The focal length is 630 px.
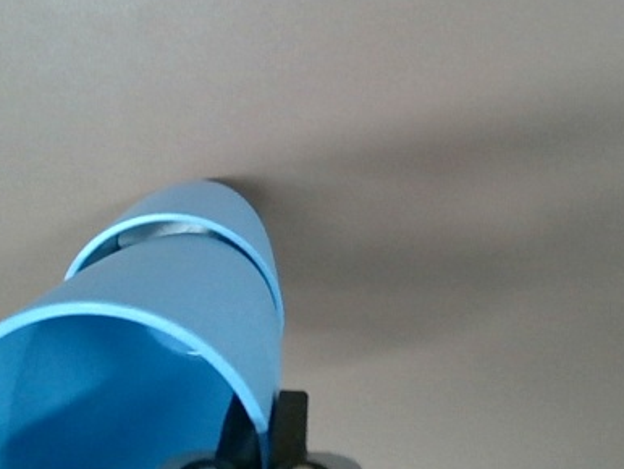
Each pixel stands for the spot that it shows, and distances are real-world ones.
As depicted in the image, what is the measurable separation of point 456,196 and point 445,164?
0.71 inches

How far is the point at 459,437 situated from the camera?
361mm

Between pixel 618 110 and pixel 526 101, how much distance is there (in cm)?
4.7

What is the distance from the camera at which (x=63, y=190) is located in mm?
313

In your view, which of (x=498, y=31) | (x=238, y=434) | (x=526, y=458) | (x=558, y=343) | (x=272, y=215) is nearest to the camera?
(x=238, y=434)

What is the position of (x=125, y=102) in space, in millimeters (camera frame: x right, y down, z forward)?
(-90, -64, 300)

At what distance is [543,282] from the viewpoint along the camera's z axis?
0.332 m

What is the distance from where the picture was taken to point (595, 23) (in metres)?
0.290

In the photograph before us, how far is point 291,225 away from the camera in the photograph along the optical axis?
1.051ft

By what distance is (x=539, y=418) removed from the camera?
0.358 metres

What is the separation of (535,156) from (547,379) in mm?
127

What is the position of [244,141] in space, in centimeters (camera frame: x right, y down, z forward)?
(-3.3, -4.6, 30.7)

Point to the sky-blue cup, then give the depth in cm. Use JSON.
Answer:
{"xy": [117, 361], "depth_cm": 22.2}

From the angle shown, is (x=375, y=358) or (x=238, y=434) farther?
(x=375, y=358)

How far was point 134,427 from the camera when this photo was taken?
8.20 inches

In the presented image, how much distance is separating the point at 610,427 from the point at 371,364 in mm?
144

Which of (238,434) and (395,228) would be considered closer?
(238,434)

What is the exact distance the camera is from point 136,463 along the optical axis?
7.76 inches
